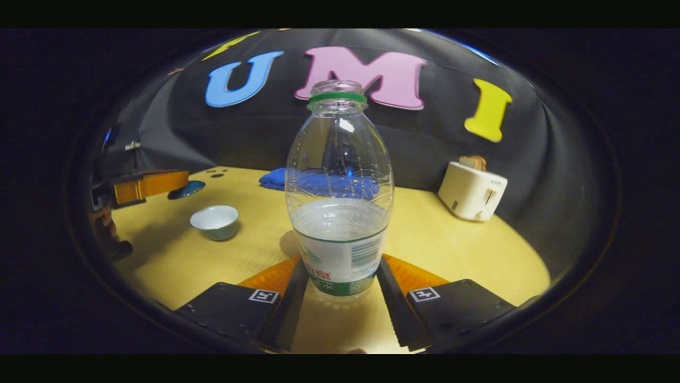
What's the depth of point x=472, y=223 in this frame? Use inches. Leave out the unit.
13.9
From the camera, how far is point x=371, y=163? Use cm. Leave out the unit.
8.0
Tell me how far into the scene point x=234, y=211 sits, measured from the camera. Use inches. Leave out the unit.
9.7
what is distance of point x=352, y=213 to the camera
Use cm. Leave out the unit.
8.4
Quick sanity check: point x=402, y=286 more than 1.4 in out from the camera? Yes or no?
Yes
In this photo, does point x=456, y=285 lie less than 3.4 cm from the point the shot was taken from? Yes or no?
No
